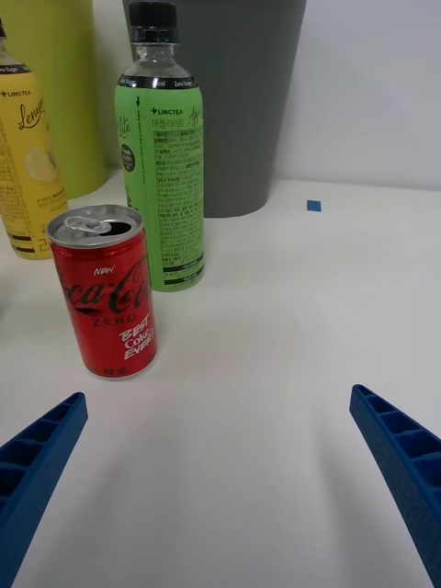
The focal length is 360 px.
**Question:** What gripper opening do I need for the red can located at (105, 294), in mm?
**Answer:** 50mm

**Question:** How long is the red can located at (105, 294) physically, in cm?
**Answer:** 11.1cm

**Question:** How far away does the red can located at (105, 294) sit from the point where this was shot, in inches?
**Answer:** 7.8in

